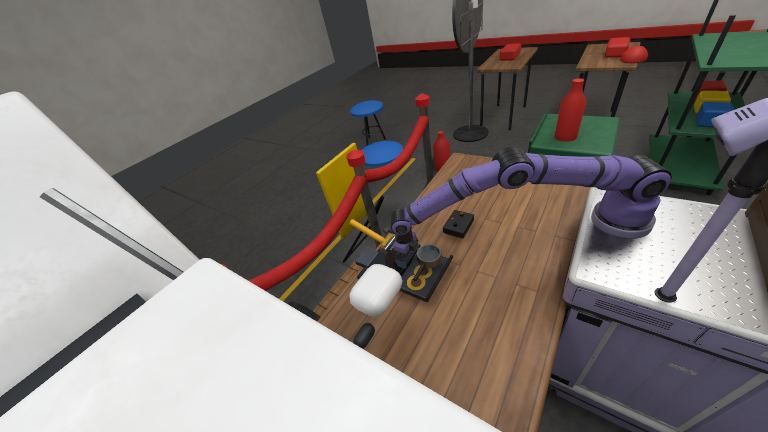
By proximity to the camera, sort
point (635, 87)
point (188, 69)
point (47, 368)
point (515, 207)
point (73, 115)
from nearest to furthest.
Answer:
point (47, 368)
point (515, 207)
point (635, 87)
point (73, 115)
point (188, 69)

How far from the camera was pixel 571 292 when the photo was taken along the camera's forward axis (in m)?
1.029

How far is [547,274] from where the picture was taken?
1.218 m

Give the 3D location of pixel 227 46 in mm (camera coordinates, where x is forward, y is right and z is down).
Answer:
(6018, -3177, -3441)

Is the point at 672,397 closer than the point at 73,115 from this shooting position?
Yes

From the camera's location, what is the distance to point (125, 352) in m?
0.472

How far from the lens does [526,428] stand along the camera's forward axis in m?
0.855

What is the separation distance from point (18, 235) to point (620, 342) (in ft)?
7.119

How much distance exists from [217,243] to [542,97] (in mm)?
4622

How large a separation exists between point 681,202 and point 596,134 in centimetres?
104.5

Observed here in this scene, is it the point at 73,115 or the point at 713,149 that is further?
the point at 73,115

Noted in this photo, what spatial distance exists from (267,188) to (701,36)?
4.328 meters

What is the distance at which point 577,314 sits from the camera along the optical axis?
3.534ft

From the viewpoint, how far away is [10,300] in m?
0.986

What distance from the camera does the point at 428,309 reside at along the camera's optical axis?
1.197m

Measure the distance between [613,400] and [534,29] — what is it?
18.713 feet

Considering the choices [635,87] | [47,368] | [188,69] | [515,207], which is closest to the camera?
[47,368]

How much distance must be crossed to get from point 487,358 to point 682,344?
23.08 inches

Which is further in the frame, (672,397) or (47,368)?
(672,397)

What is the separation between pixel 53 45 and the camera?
4160 millimetres

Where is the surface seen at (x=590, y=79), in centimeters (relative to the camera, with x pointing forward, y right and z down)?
(442.0, 307.9, -203.5)

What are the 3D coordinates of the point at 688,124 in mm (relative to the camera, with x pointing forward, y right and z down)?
(2240, 2301, -691)

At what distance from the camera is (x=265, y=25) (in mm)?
6555
